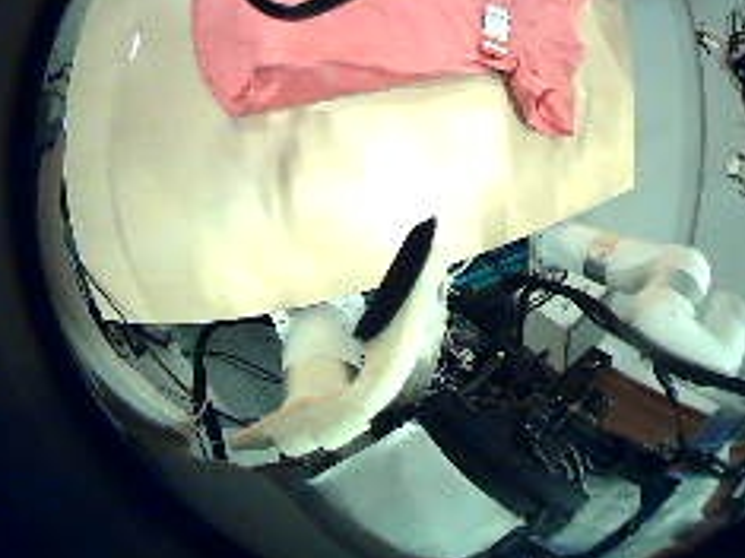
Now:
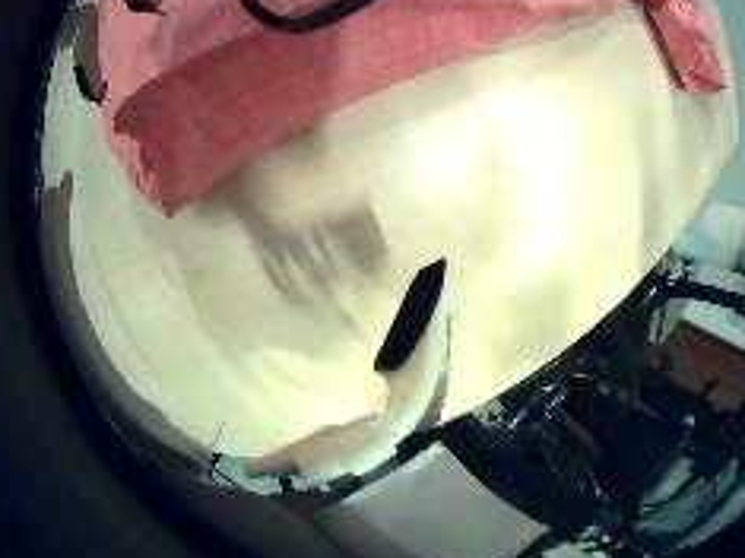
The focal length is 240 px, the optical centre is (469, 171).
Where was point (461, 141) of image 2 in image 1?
[365, 123]
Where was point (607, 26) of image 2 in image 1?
[469, 87]
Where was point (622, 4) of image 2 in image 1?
[485, 74]
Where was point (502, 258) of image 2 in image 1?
[374, 183]
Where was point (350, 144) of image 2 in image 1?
[322, 113]
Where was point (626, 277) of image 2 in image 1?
[466, 239]
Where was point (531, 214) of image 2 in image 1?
[393, 166]
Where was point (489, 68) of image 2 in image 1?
[385, 97]
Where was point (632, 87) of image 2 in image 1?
[476, 119]
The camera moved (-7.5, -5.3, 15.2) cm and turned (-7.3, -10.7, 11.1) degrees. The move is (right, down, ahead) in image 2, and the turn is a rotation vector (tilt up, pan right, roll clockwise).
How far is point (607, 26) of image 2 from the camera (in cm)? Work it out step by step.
Same point in image 1: (469, 87)
Lens distortion: too large to triangulate
Depth ≈ 13.8 cm
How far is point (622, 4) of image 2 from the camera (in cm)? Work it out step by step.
Same point in image 1: (485, 74)
Lens distortion: too large to triangulate
Depth ≈ 14.4 cm
